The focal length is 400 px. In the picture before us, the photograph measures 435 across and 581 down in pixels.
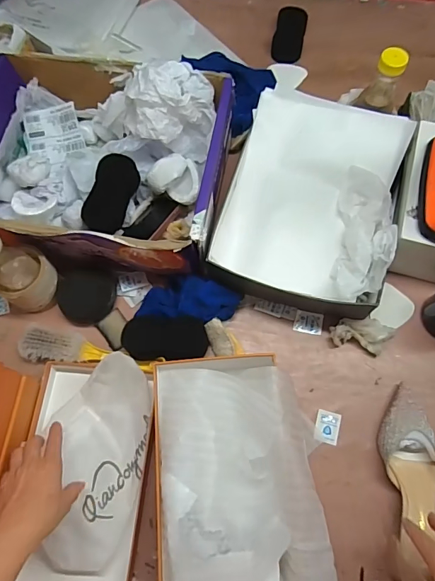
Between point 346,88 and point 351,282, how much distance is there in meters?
0.47

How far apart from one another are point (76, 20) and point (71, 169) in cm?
42.0

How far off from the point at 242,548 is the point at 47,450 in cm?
27.2

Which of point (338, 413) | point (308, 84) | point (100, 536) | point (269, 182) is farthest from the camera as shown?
point (308, 84)

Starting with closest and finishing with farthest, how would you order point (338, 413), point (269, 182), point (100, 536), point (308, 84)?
1. point (100, 536)
2. point (338, 413)
3. point (269, 182)
4. point (308, 84)

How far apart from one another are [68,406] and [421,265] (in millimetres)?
589

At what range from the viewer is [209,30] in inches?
35.70

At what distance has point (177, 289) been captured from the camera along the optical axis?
665 mm

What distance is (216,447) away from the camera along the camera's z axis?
1.776 feet

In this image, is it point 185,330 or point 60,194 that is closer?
point 185,330

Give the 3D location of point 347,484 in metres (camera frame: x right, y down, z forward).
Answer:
(0.183, 0.273, 0.569)

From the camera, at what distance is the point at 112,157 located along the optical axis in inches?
25.56

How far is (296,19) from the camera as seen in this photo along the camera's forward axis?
2.769 ft

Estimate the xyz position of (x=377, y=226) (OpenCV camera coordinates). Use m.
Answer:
(0.249, -0.100, 0.630)

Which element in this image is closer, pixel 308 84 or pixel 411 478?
pixel 411 478

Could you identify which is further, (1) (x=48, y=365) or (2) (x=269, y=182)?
(2) (x=269, y=182)

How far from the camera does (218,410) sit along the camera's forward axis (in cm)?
55.2

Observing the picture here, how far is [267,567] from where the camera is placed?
470 millimetres

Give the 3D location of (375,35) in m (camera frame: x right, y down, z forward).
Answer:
(0.326, -0.527, 0.836)

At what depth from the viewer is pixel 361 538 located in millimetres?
547

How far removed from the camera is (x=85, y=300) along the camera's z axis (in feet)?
2.19

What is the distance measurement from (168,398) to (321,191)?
1.326ft

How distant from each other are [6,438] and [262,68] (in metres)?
0.82
